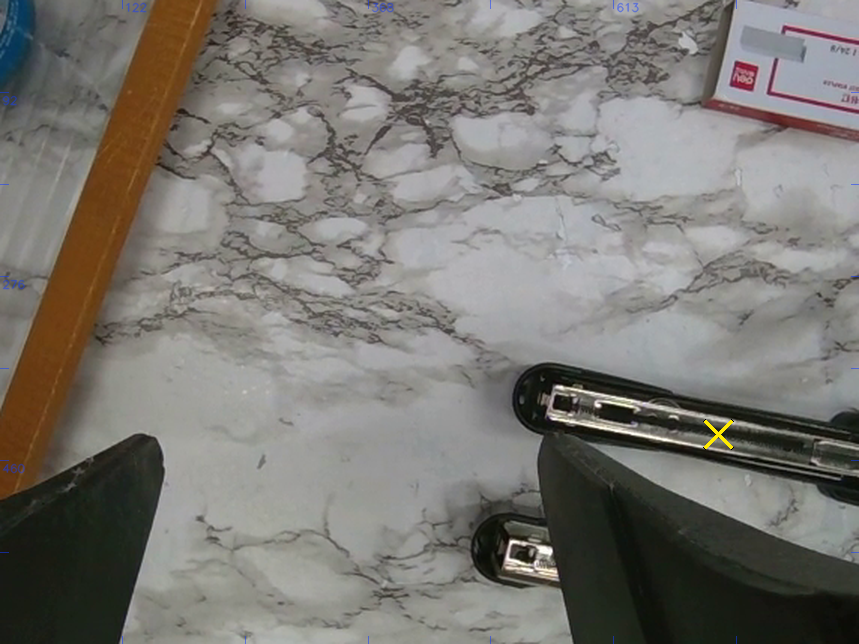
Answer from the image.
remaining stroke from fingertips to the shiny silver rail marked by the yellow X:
5 cm
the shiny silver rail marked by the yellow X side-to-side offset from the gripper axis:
13 cm to the right
